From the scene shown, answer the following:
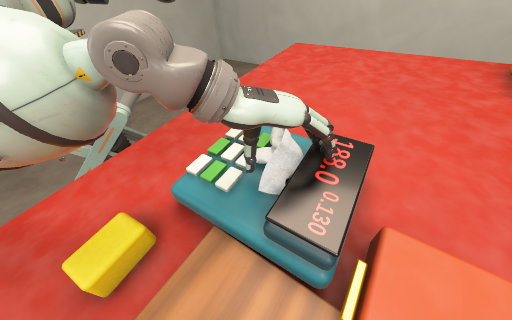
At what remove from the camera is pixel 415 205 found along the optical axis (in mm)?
323

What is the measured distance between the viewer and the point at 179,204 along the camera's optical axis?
35.7 cm

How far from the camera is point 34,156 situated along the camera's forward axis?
16.8 cm

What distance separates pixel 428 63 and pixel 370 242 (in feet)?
2.60

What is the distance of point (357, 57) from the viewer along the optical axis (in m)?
0.81

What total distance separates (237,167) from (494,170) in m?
0.47

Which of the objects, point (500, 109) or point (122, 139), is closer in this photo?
point (500, 109)

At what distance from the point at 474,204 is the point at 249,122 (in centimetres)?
39.3

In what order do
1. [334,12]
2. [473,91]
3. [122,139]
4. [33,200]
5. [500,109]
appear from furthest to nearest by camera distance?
[334,12] > [33,200] > [122,139] > [473,91] > [500,109]

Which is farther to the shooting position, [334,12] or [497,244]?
[334,12]

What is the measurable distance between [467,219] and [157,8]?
114.41 inches

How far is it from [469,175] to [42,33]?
59.7 cm

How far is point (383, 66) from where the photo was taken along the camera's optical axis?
72.4cm

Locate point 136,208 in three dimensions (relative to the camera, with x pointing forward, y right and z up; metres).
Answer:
(0.357, -0.217, -0.088)

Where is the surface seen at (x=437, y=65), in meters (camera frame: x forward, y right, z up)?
(0.697, 0.644, 0.335)

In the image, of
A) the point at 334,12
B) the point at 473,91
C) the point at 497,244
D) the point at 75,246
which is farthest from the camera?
the point at 334,12

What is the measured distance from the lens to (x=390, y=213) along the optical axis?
31.6 centimetres

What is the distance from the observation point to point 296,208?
244 mm

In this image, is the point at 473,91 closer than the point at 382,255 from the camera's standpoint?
No

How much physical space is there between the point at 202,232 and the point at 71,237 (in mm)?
221

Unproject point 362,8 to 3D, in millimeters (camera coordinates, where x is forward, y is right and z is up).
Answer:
(1884, 1022, 1453)

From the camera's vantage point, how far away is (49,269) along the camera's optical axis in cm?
29.2

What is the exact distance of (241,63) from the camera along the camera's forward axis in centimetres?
298.9
